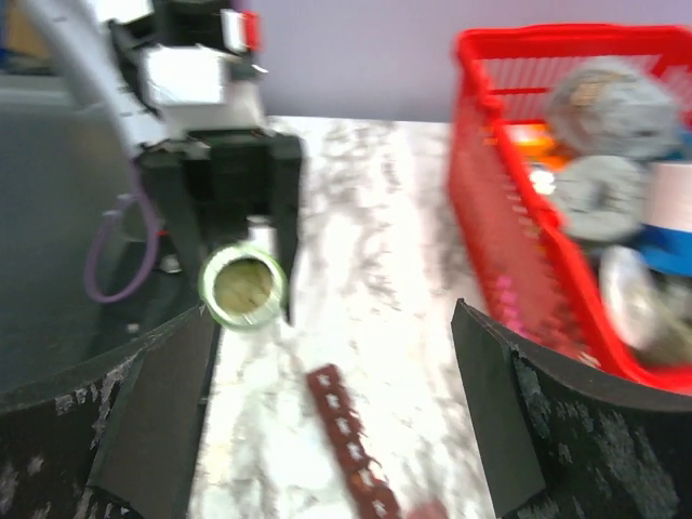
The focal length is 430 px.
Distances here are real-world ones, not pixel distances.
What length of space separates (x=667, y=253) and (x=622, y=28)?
0.307 meters

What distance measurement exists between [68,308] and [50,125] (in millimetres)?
387

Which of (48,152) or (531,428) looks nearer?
(531,428)

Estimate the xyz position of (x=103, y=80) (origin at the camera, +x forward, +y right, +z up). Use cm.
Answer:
(45.3, -26.5, 19.6)

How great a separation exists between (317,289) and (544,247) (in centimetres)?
30.8

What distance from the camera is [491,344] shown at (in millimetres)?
109

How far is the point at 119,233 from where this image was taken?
0.609 m

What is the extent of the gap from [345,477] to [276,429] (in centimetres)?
9.2

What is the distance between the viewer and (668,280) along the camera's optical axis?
42.4 centimetres

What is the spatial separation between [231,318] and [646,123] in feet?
1.679

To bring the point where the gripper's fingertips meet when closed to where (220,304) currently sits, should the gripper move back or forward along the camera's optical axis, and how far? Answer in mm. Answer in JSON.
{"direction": "forward", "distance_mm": 87}

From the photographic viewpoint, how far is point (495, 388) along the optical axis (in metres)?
0.106

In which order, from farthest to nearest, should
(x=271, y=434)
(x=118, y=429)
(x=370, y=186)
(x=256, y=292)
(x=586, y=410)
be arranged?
(x=370, y=186) → (x=271, y=434) → (x=256, y=292) → (x=118, y=429) → (x=586, y=410)

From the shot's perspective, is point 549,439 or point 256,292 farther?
point 256,292

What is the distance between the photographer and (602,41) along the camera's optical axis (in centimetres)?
53.1

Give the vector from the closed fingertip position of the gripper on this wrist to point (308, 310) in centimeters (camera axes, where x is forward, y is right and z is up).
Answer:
(41.0, -4.7, -4.5)

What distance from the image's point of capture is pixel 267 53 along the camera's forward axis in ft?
2.323

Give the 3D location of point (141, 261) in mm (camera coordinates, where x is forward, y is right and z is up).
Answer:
(585, -288, 1)

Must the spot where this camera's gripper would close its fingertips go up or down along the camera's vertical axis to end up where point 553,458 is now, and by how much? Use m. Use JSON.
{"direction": "down", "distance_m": 0.017}

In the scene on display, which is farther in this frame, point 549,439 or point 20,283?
point 20,283

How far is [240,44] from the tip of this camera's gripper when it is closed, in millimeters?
160

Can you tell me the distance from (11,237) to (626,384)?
0.746 metres

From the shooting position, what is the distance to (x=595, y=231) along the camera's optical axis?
46.5 centimetres

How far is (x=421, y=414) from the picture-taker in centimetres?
49.1

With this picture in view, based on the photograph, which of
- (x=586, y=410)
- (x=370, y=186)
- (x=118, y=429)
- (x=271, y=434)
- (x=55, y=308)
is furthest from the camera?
(x=370, y=186)

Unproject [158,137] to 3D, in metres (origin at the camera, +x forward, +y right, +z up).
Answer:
(0.495, -0.224, 0.145)

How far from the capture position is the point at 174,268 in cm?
57.9
